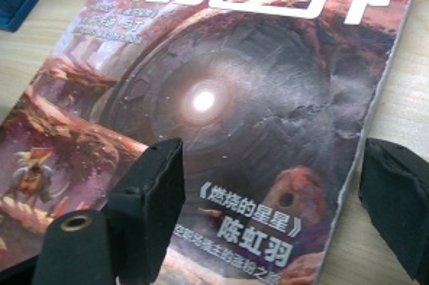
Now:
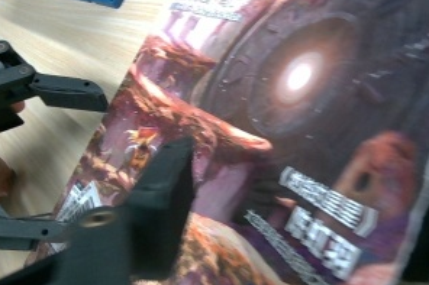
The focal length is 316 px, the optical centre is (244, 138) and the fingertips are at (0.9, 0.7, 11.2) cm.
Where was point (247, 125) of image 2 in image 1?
[152, 140]
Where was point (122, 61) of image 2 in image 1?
[17, 84]
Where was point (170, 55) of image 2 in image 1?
[70, 76]
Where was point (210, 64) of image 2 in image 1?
[111, 82]
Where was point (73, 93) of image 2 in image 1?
out of view
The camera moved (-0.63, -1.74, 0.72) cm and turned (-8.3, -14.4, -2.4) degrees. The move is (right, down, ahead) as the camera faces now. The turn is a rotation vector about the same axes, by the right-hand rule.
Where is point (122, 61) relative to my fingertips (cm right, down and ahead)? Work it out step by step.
In image 1: (17, 84)
Lens distortion: small
Without the rotation = (17, 84) rotated by (8.3, 14.4, 2.4) degrees = (118, 38)
Disparity in y = 38 − 61 = -23 px
Pixels from centre = 38 − 138 = -100 px
Depth = (focal length × move down − pixels from centre × move ahead) ÷ disparity = (316 × (-1.74) − (-100) × 0.72) ÷ (-23) = (-549.84 − (-72)) ÷ (-23) = -477.84 ÷ (-23) = 20.8 cm
Right of the camera = (x − centre x) × depth ÷ focal length = (122 − 244) × 20.8 ÷ 316 = -8.0 cm
Down from the camera = (y − centre y) × depth ÷ focal length = (61 − 138) × 20.8 ÷ 316 = -5.1 cm
Offset = (right, down, depth) − fingertips = (-8.0, -5.1, 20.8) − (0.9, 0.7, 11.2) = (-8.9, -5.8, 9.6) cm
Would closing now pinch that exact spot? no
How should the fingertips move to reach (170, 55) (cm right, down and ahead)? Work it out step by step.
In image 1: (70, 76)
Lens distortion: small
Without the rotation = (70, 76) rotated by (8.3, 14.4, 2.4) degrees = (162, 30)
Disparity in y = 30 − 55 = -25 px
Pixels from centre = 30 − 138 = -108 px
Depth = (focal length × move down − pixels from centre × move ahead) ÷ disparity = (316 × (-1.74) − (-108) × 0.72) ÷ (-25) = (-549.84 − (-77.76)) ÷ (-25) = -472.08 ÷ (-25) = 18.9 cm
Right of the camera = (x − centre x) × depth ÷ focal length = (170 − 244) × 18.9 ÷ 316 = -4.4 cm
Down from the camera = (y − centre y) × depth ÷ focal length = (55 − 138) × 18.9 ÷ 316 = -5.0 cm
Offset = (right, down, depth) − fingertips = (-4.4, -5.0, 18.9) − (0.9, 0.7, 11.2) = (-5.3, -5.7, 7.7) cm
Would closing now pinch that exact spot? no
